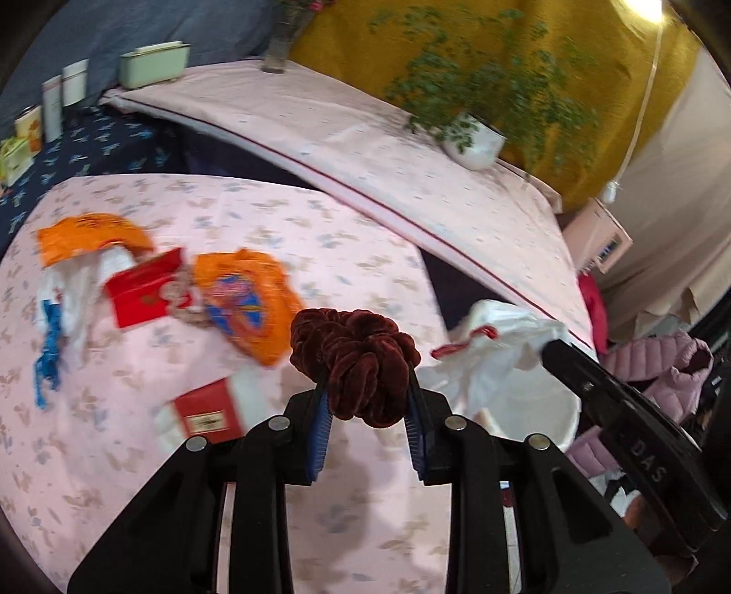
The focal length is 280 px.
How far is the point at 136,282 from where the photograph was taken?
0.207 metres

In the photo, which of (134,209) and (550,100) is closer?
(134,209)

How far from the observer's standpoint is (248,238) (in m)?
0.310

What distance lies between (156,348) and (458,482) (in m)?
0.256

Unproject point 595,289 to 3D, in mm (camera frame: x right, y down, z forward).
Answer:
(833, -26, 770)

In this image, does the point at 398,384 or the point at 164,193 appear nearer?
the point at 398,384

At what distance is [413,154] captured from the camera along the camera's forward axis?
58.2 centimetres

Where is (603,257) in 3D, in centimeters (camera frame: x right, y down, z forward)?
(74.9, -12.5, 64.6)

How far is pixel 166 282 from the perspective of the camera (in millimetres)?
235

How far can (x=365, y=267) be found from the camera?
1.157ft

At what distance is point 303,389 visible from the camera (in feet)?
0.772

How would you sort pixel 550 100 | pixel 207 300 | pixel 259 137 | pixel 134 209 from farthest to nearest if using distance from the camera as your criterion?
pixel 550 100, pixel 259 137, pixel 134 209, pixel 207 300

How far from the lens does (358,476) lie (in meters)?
0.205

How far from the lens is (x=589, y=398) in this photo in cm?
9.7

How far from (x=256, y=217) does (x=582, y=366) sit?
365 mm

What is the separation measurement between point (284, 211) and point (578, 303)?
0.606m

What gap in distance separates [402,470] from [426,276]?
0.867 ft

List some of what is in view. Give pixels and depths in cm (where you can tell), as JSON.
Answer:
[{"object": "red box", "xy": [146, 287], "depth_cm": 22.1}, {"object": "plastic bag", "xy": [484, 357], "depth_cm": 15.6}, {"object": "pink table", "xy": [187, 491], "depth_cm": 4.6}, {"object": "dark red velvet scrunchie", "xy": [354, 357], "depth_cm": 10.8}, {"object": "blue ribbon", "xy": [47, 352]}]
